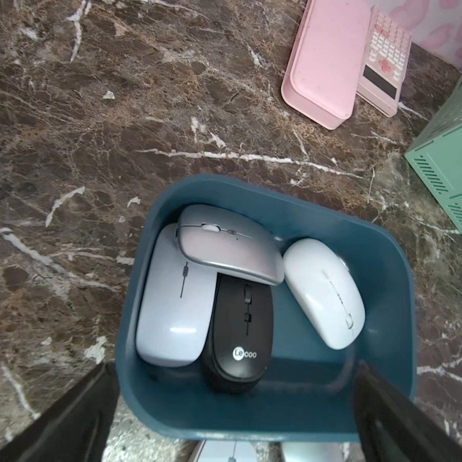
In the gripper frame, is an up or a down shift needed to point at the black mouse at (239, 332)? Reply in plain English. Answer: In the end effector's frame, pointing straight at the black mouse at (239, 332) requires the gripper to move down.
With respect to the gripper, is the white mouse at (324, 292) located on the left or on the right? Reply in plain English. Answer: Relative to my fingers, the white mouse at (324, 292) is on my right.
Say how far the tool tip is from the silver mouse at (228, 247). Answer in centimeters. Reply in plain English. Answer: The separation between the fingertips and the silver mouse at (228, 247) measures 12.2 centimeters.
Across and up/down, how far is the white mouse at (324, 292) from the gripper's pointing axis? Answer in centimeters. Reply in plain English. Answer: In the gripper's own frame, pointing the fingers straight at the white mouse at (324, 292) calls for a shift of 8.7 centimeters right and 7.2 centimeters down.
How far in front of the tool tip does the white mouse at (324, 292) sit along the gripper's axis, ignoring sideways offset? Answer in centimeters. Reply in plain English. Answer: The approach depth from the fingertips to the white mouse at (324, 292) is about 13.2 centimeters.
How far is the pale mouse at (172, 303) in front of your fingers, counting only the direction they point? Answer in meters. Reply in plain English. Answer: Ignoring sideways offset, the pale mouse at (172, 303) is ahead of the fingertips along the gripper's pointing direction by 0.095 meters.
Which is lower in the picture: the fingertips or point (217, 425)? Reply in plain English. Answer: Point (217, 425) is lower in the picture.
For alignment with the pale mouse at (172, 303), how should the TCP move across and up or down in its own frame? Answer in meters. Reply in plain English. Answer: Aligning the claw with the pale mouse at (172, 303) in the gripper frame takes 0.048 meters left and 0.052 meters down.
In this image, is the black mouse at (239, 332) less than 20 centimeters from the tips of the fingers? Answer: Yes
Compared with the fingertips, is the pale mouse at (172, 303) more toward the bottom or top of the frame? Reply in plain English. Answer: The pale mouse at (172, 303) is closer to the top edge than the fingertips.
